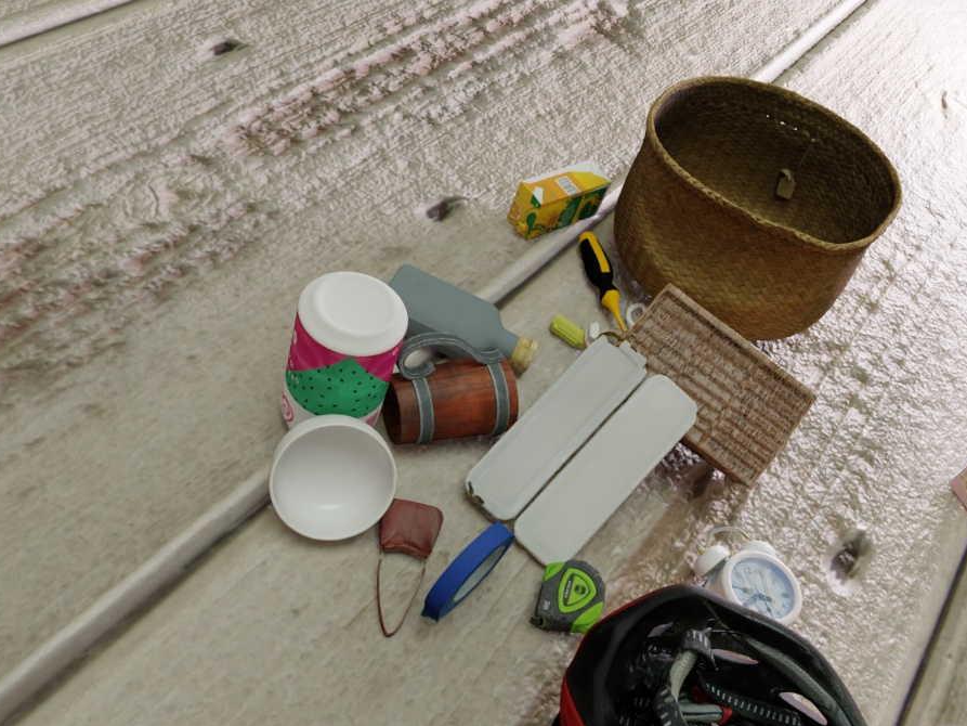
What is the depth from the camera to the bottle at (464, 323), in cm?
101.7
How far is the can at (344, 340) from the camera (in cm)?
86.1
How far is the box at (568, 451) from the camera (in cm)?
92.5
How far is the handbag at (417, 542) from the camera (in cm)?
84.9
